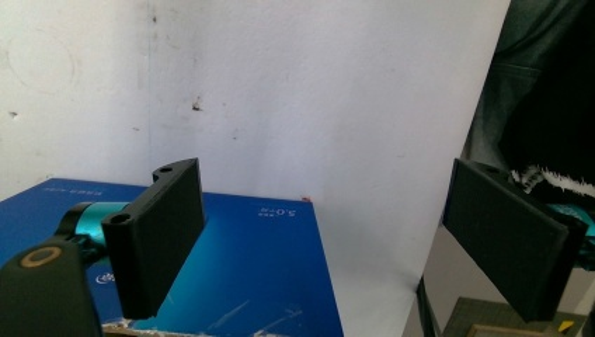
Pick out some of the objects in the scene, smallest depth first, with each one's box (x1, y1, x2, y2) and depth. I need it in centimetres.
1. blue box: [0, 178, 342, 336], 19.8 cm
2. dark fabric: [500, 1, 595, 205], 36.3 cm
3. dark fabric: [467, 0, 587, 168], 38.3 cm

